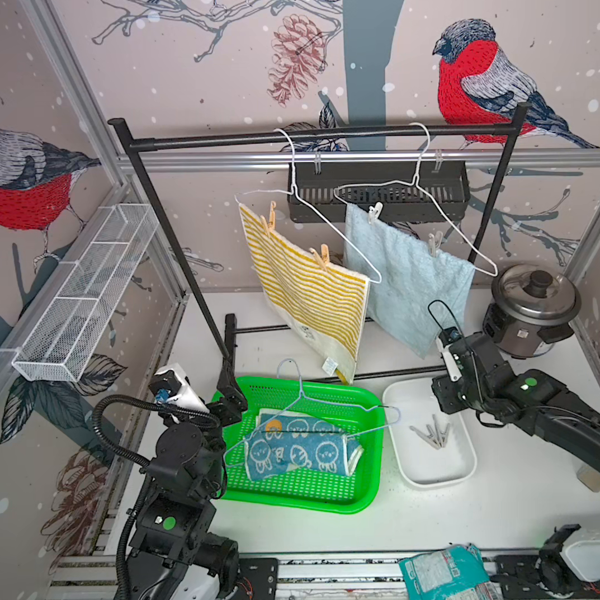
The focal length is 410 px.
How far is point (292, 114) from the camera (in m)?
0.901
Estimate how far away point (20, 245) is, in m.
0.701
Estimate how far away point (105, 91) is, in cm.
85.4
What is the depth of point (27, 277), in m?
0.723
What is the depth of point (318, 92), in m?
0.870
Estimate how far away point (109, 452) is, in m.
0.938
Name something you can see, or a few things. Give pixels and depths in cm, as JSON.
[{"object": "yellow striped towel", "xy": [325, 302], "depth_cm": 85.7}, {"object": "teal patterned towel", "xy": [281, 442], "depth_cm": 88.0}, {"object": "silver rice cooker", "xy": [532, 308], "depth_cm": 94.5}, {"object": "white wire mesh shelf", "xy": [53, 345], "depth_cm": 71.5}, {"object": "teal snack packet", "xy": [453, 592], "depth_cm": 70.6}, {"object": "white clothespin right blue towel", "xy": [433, 241], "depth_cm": 76.3}]
